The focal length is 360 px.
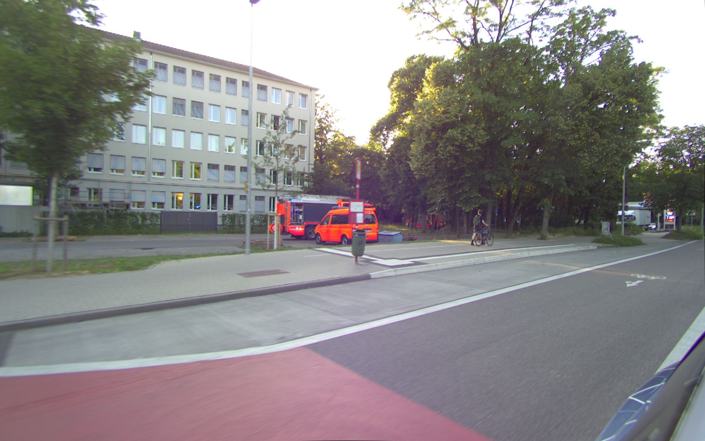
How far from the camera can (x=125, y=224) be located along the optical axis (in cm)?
2817

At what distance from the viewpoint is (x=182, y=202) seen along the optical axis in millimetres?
38970

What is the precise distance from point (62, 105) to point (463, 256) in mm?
12345

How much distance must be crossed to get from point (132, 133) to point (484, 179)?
110ft

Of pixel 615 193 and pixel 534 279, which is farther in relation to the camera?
pixel 615 193

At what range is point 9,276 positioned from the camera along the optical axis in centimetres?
799

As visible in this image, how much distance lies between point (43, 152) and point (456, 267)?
11811 mm

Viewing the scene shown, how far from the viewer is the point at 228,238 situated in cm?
2650

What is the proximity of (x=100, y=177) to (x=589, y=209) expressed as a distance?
5220cm

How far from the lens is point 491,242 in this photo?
19430 millimetres

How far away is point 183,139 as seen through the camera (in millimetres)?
38958

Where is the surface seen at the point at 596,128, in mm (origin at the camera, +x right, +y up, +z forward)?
(15127, 5110, 22158)

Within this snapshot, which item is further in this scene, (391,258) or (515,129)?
(515,129)

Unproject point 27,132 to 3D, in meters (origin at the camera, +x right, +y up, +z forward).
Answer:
(-7.65, 1.93, 8.70)

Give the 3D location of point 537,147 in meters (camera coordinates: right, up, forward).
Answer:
(15.24, 5.29, 29.29)

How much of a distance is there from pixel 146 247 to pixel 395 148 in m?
24.8

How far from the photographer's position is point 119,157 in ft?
118

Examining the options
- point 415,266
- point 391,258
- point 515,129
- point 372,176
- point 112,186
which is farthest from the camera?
point 372,176

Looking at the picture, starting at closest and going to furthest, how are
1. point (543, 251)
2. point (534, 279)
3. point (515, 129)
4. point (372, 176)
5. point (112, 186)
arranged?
point (534, 279) → point (543, 251) → point (515, 129) → point (112, 186) → point (372, 176)

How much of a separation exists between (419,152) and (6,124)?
21.0 metres

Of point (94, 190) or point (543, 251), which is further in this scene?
point (94, 190)

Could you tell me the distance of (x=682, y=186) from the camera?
1423 inches

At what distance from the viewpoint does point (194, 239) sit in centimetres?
2405
